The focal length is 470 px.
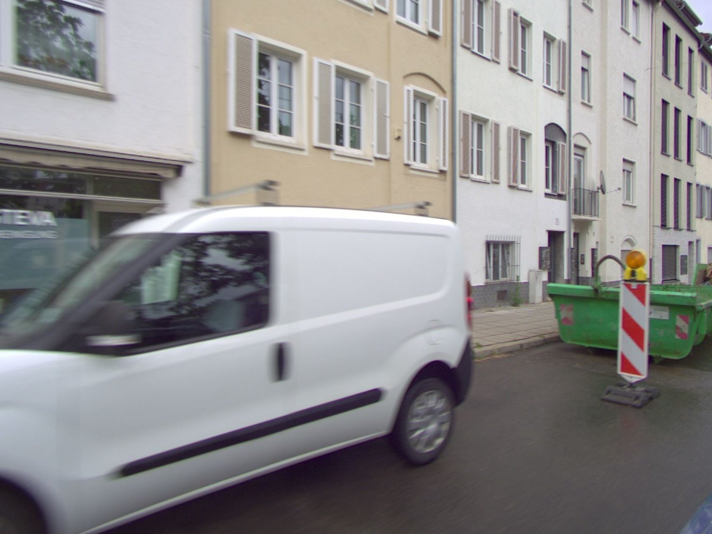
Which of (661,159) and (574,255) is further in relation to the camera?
(661,159)

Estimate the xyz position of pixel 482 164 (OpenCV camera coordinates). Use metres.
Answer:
(3.53, -2.76, 13.05)

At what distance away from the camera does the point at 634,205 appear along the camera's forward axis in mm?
18947

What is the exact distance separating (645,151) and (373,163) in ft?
51.6

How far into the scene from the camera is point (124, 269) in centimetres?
222

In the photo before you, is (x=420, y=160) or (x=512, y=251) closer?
(x=420, y=160)

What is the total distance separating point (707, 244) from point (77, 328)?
3136cm

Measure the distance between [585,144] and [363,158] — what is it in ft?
35.2

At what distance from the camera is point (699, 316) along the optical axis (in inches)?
258

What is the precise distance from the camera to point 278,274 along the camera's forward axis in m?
2.72

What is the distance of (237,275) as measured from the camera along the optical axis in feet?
8.22

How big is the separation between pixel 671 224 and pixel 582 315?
18008mm

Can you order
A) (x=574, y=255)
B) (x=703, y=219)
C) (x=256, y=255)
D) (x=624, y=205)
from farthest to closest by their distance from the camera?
(x=703, y=219)
(x=624, y=205)
(x=574, y=255)
(x=256, y=255)

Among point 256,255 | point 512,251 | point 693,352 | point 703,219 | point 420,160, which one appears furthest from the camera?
point 703,219

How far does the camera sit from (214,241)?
2459 millimetres

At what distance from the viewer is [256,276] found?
255 cm

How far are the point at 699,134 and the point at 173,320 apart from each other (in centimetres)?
2889

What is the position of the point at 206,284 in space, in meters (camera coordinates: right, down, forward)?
(-0.78, 0.09, 2.43)

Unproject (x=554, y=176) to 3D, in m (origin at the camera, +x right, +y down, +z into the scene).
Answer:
(6.54, -2.89, 15.43)

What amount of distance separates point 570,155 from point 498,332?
9.47 m

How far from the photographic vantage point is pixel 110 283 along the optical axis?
218cm

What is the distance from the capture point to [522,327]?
9533mm

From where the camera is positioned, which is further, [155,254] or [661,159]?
[661,159]
